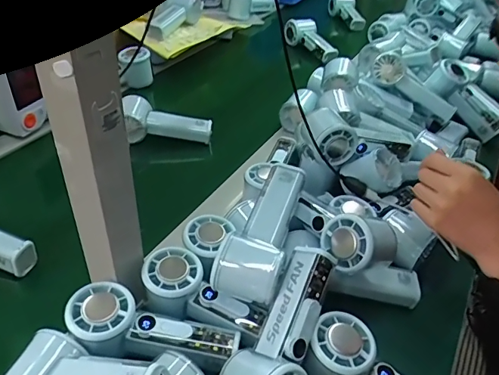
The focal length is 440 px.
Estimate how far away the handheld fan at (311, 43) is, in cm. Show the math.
Edges: (284, 24), (338, 53)
Physical size ≈ 13.8 cm
Size in pixels = √((338 - 284)² + (53 - 24)²) = 61 px
Depth = focal length × physical size / size in pixels = 440 × 13.8 / 61 = 99.5 cm
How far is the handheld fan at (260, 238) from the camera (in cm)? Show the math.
Edges: (277, 163), (238, 299)
Physical size ≈ 14.1 cm
Size in pixels = √((277 - 238)² + (299 - 163)²) = 141 px
Depth = focal length × physical size / size in pixels = 440 × 14.1 / 141 = 44.0 cm
